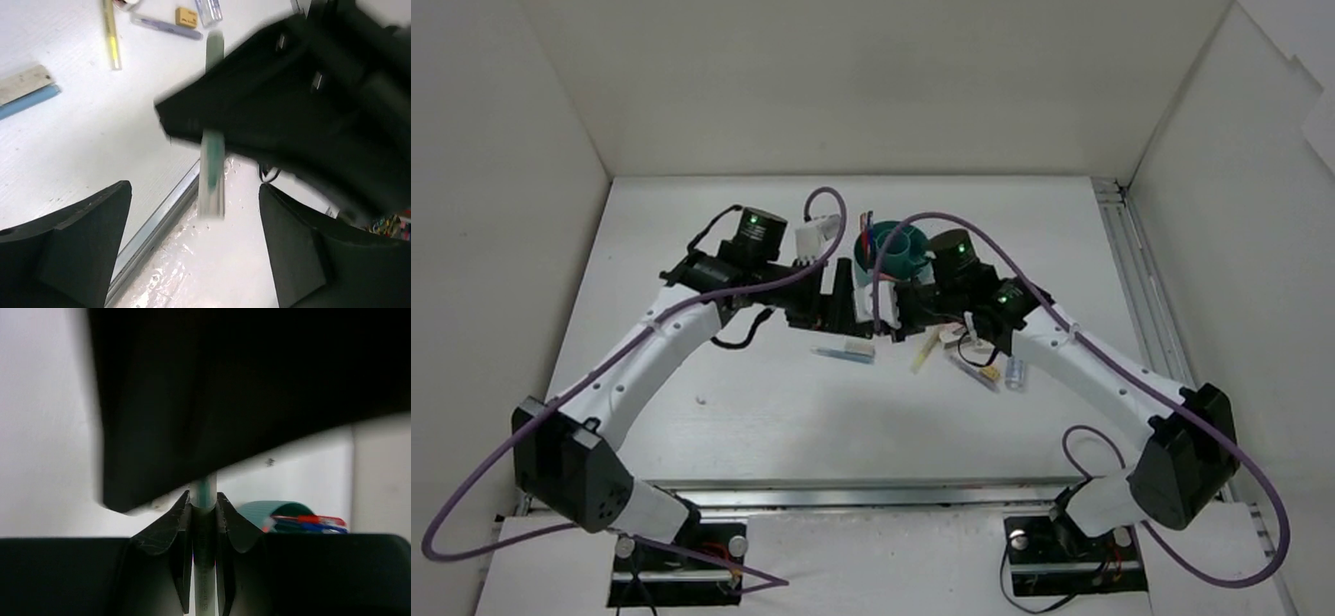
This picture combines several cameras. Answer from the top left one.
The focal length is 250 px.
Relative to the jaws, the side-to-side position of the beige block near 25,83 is 7 inches to the left.
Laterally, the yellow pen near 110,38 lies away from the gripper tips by 4 inches to the left.
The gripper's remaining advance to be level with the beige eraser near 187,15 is 12 inches.
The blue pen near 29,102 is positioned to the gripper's left.
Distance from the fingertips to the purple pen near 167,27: 11 inches.
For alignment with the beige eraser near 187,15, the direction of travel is left.
